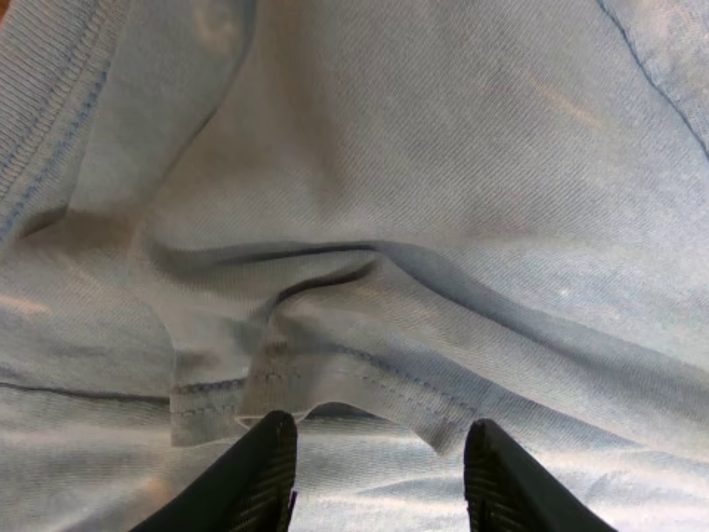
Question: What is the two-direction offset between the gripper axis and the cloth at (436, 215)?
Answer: 1.3 centimetres right; 3.5 centimetres up

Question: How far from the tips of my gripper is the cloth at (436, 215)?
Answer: About 4.9 centimetres

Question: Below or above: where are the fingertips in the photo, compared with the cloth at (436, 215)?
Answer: Below

